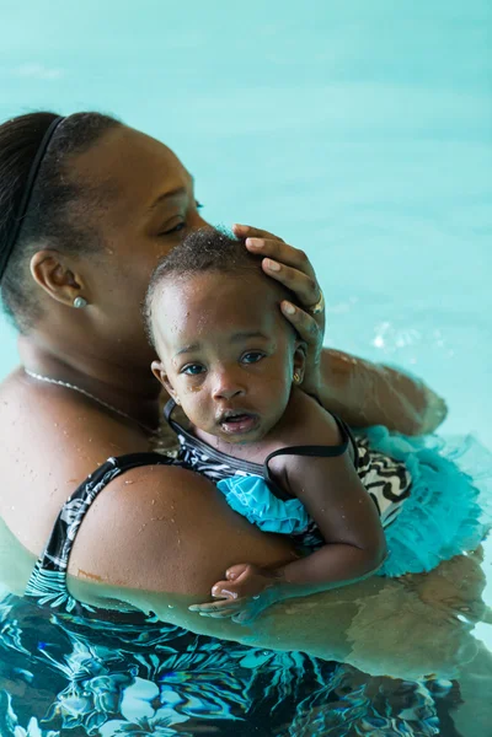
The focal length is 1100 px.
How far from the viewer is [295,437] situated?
2.07 meters

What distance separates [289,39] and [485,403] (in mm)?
3786

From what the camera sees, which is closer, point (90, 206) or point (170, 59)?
point (90, 206)

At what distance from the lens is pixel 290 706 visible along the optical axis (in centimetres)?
203

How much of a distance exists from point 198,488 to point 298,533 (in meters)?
0.22

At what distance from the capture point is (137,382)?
2666 mm

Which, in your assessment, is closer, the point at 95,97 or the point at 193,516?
the point at 193,516

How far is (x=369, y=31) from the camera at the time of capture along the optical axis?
721 cm

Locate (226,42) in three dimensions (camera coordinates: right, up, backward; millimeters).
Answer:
(-125, 2133, -7160)

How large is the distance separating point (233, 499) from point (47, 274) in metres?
0.70

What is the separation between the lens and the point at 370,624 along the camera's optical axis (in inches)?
82.7

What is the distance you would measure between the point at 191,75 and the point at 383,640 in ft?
17.7

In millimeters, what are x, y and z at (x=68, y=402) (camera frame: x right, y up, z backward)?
(-397, -76, -2451)

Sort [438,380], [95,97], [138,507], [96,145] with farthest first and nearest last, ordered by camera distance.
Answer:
1. [95,97]
2. [438,380]
3. [96,145]
4. [138,507]

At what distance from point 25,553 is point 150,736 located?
56 centimetres

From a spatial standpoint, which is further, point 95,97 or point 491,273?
point 95,97

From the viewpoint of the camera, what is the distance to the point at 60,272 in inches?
96.4

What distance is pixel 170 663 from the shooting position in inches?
83.0

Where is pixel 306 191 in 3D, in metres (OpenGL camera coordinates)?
(0.32, 0.93, -5.72)

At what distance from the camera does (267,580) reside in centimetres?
202

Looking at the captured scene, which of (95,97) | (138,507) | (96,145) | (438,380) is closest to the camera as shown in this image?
(138,507)

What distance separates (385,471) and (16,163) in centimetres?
107

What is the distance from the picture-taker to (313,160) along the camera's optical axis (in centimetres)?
596
